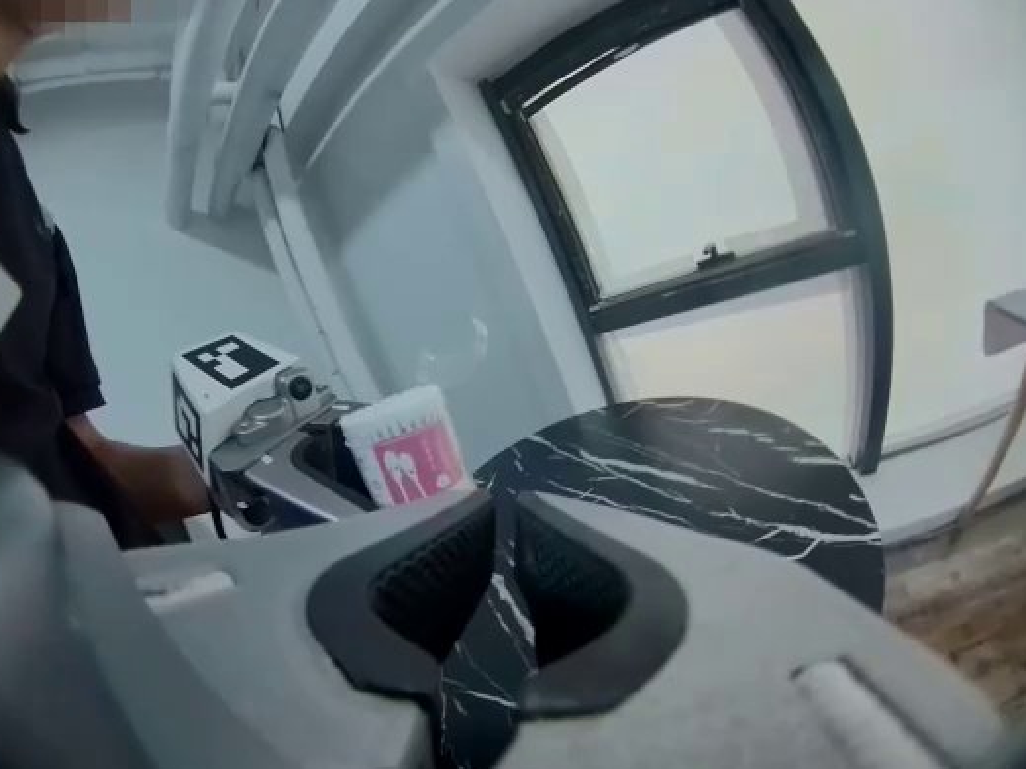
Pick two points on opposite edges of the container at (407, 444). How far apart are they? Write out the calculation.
Actual size ≈ 4.6 cm
Edges: (355, 463), (453, 434)
Size in pixels = √((453 - 355)² + (463 - 434)²) = 102 px
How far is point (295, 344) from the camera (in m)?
1.18
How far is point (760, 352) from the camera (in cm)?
78.4
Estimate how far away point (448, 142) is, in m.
0.67
